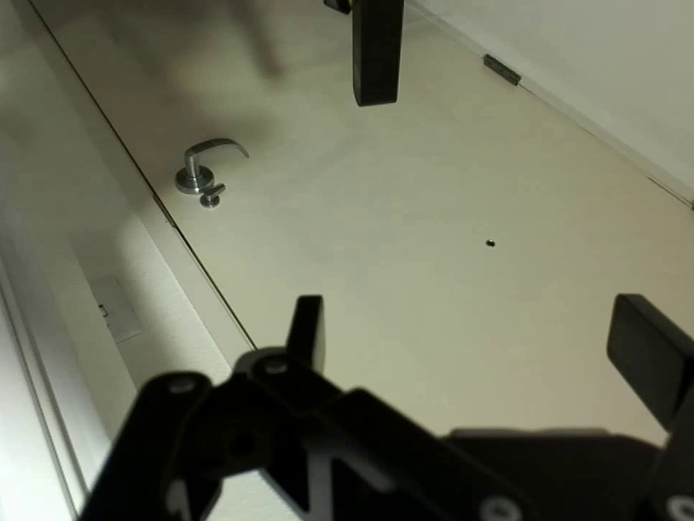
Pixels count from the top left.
(1) In this picture, how far from the camera is the beige door at x=411, y=239 in centimetres?
Solution: 96.8 centimetres
(2) How far off is the lever handle at x=194, y=179 from whoever took this picture in centimetres?
Solution: 99.0 centimetres
(3) Which is closest to the camera between point x=450, y=123 and point x=6, y=284?
Solution: point x=6, y=284
(4) How far into the scene is point x=110, y=464, counting from the camera in centimetres?
Solution: 8.8 centimetres
